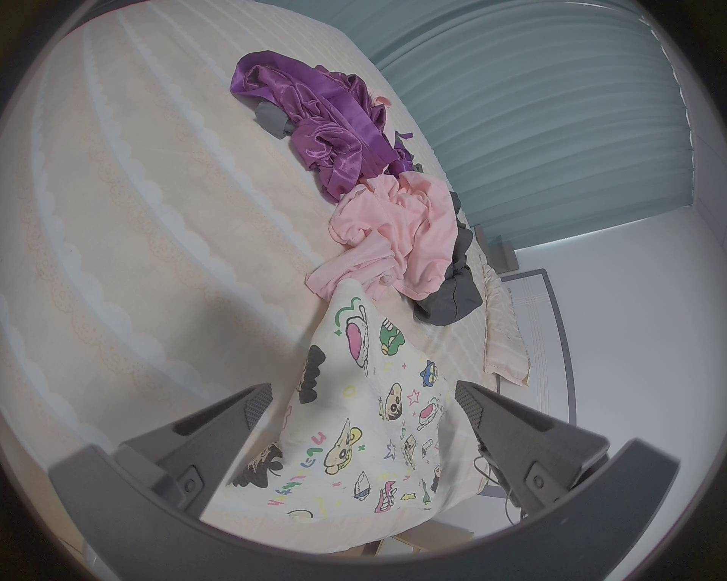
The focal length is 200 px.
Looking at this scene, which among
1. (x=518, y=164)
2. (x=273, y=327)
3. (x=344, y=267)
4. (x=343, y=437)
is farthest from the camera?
(x=518, y=164)

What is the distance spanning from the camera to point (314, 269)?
200 millimetres

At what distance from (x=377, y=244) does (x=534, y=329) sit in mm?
1340

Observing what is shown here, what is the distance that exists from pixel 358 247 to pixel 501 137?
1469mm

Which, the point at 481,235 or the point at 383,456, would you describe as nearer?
the point at 383,456

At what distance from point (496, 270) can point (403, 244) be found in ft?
5.233

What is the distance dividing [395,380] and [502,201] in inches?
64.47

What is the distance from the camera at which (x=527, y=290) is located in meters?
1.166

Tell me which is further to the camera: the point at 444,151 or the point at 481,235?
the point at 481,235

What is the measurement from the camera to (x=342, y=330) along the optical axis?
6.14 inches

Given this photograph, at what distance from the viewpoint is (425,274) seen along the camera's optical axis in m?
0.272

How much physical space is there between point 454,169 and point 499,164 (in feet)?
1.062

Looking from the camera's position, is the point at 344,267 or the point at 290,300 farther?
the point at 344,267

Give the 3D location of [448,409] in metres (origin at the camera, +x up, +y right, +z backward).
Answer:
(-0.269, 0.193, -0.383)

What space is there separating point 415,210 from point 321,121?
173mm

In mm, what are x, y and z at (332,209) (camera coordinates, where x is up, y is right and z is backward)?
(104, -39, -239)

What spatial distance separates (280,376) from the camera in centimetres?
14.9

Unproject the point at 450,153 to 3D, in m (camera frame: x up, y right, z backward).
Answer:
(0.942, 0.592, -1.100)

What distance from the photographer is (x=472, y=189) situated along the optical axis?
4.085 feet

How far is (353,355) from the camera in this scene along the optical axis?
155mm

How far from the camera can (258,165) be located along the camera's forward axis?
16.7 cm

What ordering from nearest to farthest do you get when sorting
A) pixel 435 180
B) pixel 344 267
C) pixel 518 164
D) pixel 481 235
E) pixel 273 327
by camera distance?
pixel 273 327
pixel 344 267
pixel 435 180
pixel 518 164
pixel 481 235

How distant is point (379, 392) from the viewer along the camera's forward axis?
18.6 centimetres
